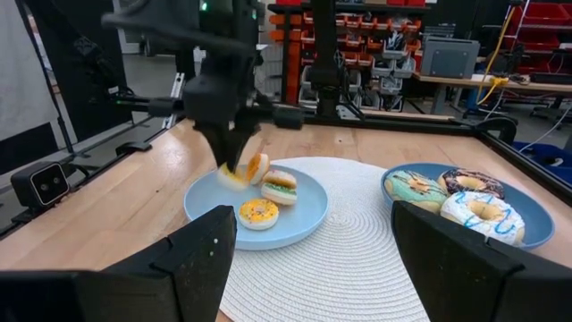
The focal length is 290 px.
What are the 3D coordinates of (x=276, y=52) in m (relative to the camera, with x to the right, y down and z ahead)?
(-0.093, -1.009, 2.635)

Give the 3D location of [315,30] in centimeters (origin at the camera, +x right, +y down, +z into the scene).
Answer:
(6.1, -27.7, 60.5)

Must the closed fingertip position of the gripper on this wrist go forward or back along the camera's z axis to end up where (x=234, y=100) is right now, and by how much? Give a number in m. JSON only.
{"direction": "forward", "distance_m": 0.168}

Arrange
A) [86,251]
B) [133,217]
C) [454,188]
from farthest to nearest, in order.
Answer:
[454,188]
[133,217]
[86,251]

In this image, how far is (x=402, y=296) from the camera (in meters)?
0.266

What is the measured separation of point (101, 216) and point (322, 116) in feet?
1.698

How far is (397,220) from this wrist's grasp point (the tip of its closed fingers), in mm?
30

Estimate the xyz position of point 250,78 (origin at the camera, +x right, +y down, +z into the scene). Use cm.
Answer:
(-3.8, -8.8, 30.2)

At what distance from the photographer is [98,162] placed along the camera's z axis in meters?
2.424

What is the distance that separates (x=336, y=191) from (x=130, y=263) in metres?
0.391

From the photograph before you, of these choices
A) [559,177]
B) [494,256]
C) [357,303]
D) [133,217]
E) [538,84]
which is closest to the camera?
[494,256]

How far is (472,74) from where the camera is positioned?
79.07 inches

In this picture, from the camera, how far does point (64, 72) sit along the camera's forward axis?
237.1 centimetres

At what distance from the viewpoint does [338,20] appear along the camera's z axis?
2.160 metres

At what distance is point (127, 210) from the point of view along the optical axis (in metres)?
0.376

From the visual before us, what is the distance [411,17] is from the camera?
6.796 ft

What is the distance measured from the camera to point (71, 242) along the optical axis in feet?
1.042

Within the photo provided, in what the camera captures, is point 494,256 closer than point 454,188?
Yes

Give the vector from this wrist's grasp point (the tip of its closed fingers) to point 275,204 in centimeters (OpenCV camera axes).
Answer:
(-2.5, 3.7, 27.5)

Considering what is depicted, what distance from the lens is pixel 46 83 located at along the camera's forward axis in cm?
220.5

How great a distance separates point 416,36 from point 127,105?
2.082 meters

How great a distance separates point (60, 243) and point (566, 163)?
3.086 meters

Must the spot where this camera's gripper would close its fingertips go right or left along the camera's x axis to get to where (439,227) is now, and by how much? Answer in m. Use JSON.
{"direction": "right", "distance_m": 0.032}

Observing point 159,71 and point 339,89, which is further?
point 159,71

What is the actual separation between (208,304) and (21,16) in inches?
111.46

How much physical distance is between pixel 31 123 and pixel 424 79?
292.3 cm

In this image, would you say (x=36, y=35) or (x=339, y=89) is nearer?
(x=339, y=89)
